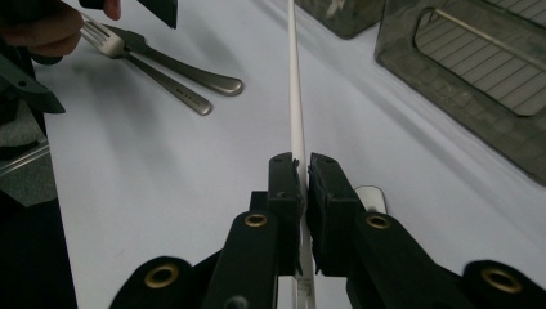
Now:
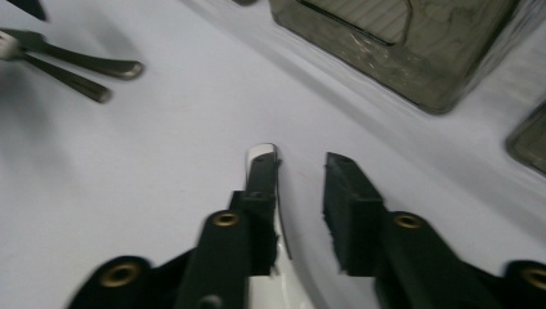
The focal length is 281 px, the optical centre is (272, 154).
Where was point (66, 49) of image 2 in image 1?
[166, 54]
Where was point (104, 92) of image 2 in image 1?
[206, 104]
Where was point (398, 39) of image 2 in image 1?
[530, 114]
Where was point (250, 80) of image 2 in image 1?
[352, 117]
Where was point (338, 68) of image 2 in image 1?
[442, 121]
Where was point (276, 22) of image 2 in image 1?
[377, 62]
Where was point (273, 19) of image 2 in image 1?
[374, 58]
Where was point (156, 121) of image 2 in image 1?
[257, 143]
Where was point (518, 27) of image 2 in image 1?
out of view
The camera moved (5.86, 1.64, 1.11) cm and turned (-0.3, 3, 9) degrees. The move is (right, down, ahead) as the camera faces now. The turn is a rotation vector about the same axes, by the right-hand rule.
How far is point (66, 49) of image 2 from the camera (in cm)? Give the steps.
Match in image 1: (166, 54)
Lens distortion: small
With the camera's turn undone = (166, 54) rotated by (0.3, -3, -9) degrees = (134, 69)
Parallax in x = 134 − 66 = 68 px
Pixels from centre = 134 − 272 = -138 px
Depth = (focal length × move right − pixels from centre × move ahead) ÷ parallax = (281 × 5.86 − (-138) × 1.11) ÷ 68 = (1646.66 − (-153.18)) ÷ 68 = 1799.84 ÷ 68 = 26.5 cm
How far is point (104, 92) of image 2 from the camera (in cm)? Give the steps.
Match in image 1: (206, 104)
Lens distortion: small
With the camera's turn undone = (206, 104) rotated by (0.3, -3, -9) degrees = (183, 114)
Parallax in x = 183 − 104 = 79 px
Pixels from centre = 183 − 272 = -89 px
Depth = (focal length × move right − pixels from centre × move ahead) ÷ parallax = (281 × 5.86 − (-89) × 1.11) ÷ 79 = (1646.66 − (-98.79)) ÷ 79 = 1745.45 ÷ 79 = 22.1 cm
